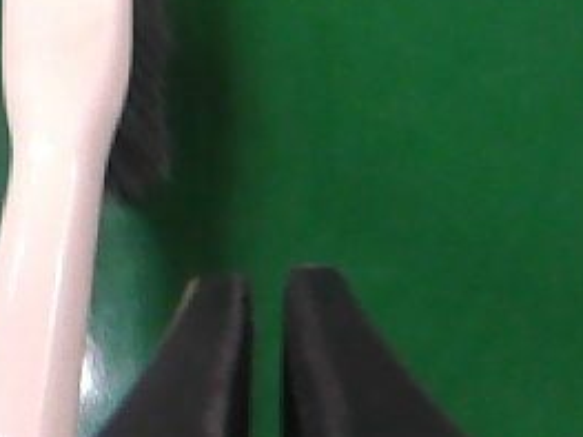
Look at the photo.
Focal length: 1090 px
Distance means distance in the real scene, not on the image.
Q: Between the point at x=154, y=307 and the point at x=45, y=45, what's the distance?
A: About 88mm
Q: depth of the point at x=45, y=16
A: About 292mm
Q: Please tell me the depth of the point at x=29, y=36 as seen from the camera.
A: About 290mm
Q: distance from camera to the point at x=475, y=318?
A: About 310mm
